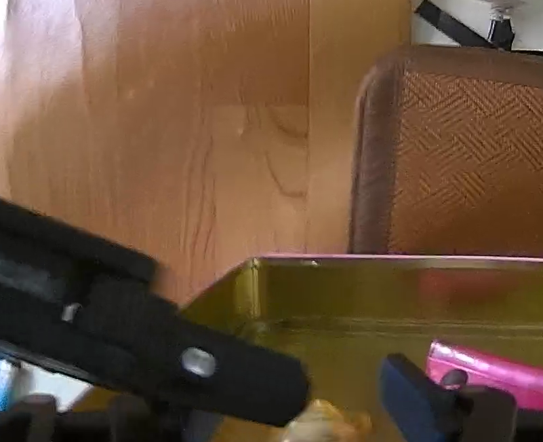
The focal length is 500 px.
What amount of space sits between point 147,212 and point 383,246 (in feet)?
0.73

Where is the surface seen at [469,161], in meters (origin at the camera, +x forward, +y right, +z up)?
(0.398, 0.165, 0.051)

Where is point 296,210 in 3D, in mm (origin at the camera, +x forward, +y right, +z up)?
(456, 23, 10)

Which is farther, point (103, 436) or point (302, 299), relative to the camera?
point (302, 299)

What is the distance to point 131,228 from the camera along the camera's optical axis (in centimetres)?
48.4

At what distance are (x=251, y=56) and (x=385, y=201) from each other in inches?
6.75

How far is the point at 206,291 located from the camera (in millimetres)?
327

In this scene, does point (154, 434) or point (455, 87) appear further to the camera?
point (455, 87)

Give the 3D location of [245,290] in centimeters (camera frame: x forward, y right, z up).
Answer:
(40.1, -2.1, -5.5)

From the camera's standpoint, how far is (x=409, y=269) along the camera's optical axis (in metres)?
0.39

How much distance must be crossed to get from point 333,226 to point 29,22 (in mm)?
376

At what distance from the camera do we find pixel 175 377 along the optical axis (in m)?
0.08

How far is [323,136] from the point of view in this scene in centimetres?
43.7

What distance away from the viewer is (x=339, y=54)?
41.4 cm

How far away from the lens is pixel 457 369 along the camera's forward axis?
0.23 meters

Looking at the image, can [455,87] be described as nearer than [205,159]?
Yes

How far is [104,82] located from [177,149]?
99 mm

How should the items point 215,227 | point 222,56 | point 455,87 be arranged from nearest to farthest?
point 455,87, point 222,56, point 215,227

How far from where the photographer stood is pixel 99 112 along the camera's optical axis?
18.03 inches

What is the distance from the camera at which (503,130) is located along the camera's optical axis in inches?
15.24

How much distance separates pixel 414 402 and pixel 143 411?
0.182 feet

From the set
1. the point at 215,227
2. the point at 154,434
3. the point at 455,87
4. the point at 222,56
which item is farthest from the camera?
the point at 215,227

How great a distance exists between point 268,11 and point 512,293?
12.33 inches
